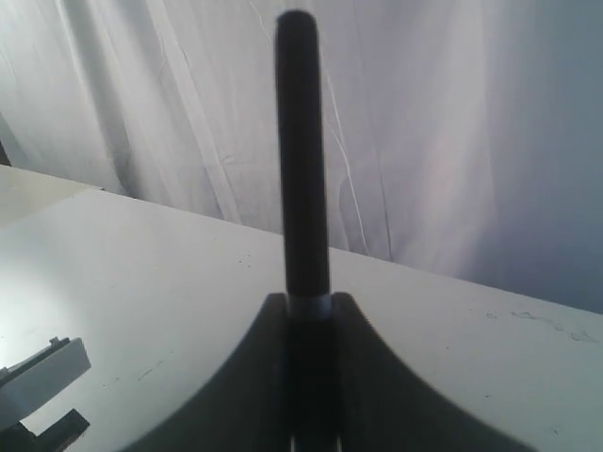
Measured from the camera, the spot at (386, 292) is 0.52 metres away.
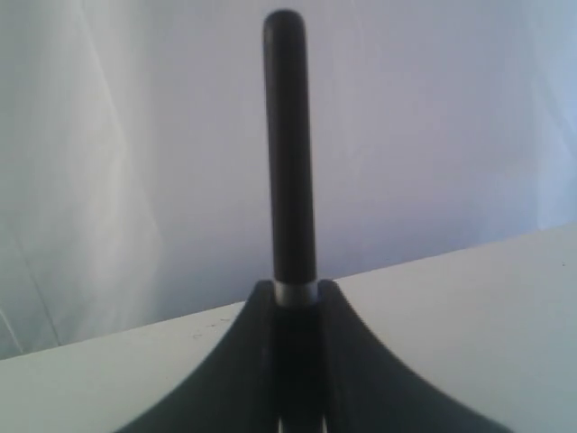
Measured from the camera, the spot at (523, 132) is 0.54 metres away.
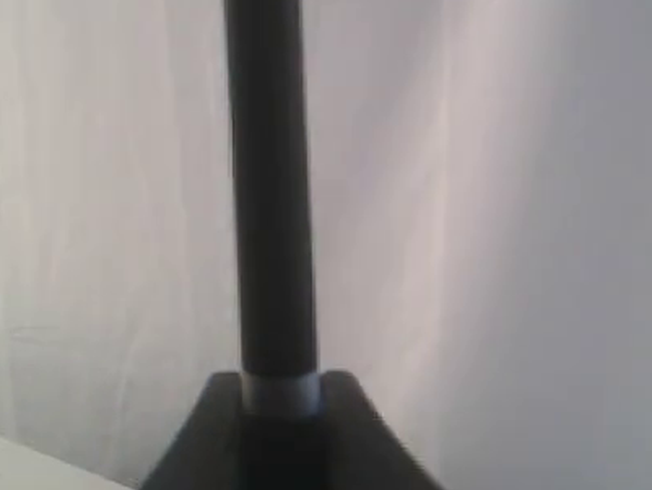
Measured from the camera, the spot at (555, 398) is 0.60 metres away.
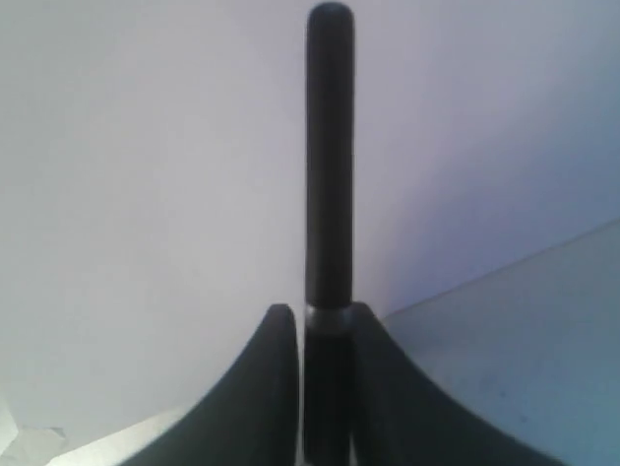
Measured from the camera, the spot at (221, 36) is 0.14 metres away.
